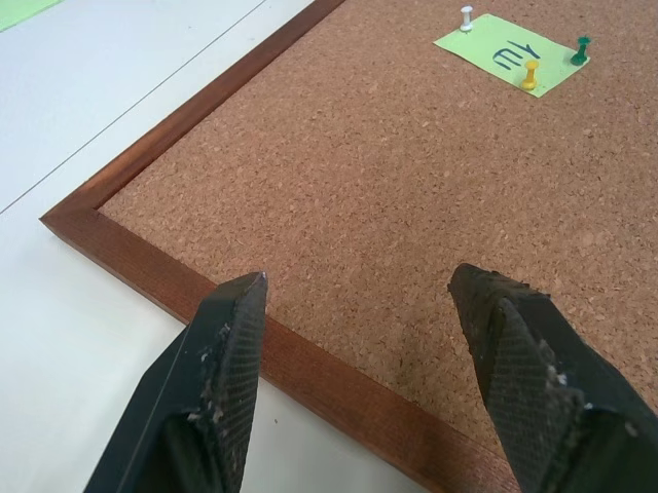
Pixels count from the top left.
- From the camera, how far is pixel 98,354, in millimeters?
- 165 millimeters
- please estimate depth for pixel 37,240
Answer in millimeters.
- 203 millimeters
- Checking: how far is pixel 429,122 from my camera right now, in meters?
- 0.206 meters
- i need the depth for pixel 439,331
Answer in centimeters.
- 14.4 centimeters
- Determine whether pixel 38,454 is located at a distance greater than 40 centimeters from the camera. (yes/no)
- No
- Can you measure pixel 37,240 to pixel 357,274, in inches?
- 6.5 inches
